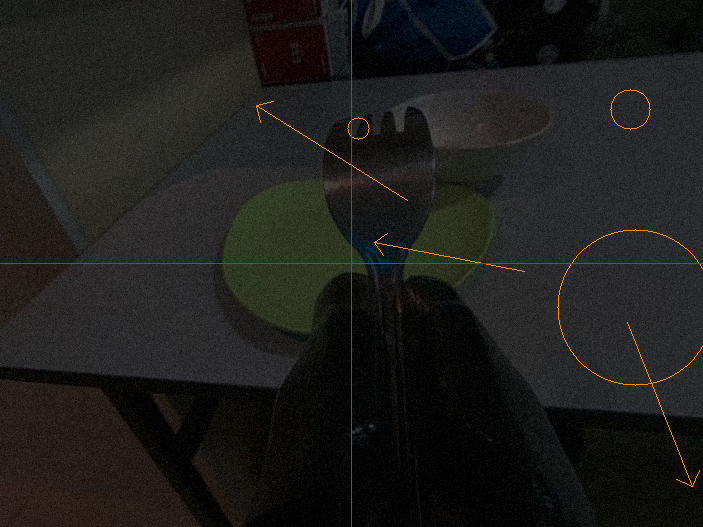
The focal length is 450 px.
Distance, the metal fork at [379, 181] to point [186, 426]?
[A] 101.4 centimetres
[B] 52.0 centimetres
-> [B] 52.0 centimetres
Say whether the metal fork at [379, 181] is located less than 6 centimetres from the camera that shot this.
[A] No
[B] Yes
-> [A] No
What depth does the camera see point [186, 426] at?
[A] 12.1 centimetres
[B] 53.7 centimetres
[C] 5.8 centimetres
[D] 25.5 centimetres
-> [B] 53.7 centimetres
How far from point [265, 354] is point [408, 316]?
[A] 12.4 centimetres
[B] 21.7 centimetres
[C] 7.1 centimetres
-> [B] 21.7 centimetres
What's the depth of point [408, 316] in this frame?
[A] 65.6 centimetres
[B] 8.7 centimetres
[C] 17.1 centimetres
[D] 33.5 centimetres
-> [B] 8.7 centimetres
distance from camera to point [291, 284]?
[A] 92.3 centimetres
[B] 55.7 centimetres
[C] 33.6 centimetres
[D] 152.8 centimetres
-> [C] 33.6 centimetres
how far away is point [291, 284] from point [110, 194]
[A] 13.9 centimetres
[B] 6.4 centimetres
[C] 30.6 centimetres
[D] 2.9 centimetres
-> [C] 30.6 centimetres
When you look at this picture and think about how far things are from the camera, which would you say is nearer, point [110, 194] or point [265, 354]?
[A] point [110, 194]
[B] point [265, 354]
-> [B] point [265, 354]
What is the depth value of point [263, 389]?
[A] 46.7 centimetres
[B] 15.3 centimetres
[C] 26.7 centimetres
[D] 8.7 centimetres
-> [C] 26.7 centimetres
